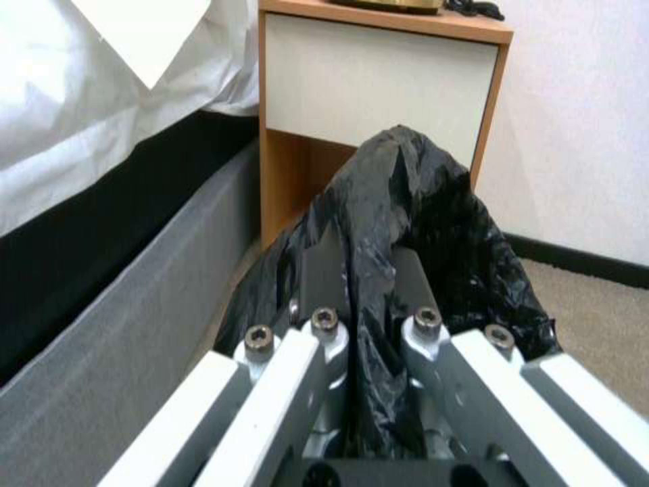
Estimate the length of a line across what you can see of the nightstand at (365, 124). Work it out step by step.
Actual span ≈ 40.0 cm
Endpoints: (259, 124), (489, 124)
Span in the image = 489 - 259 = 230 px
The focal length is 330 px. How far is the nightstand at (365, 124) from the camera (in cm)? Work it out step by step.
Distance from the camera = focal length × actual span / span in the image = 330 × 40.0 / 230 = 57.4 cm
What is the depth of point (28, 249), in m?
0.32
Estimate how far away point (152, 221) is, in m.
0.49
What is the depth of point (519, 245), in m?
0.91
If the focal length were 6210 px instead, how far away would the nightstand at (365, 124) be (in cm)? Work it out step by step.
Distance from the camera = focal length × actual span / span in the image = 6210 × 40.0 / 230 = 1080.0 cm
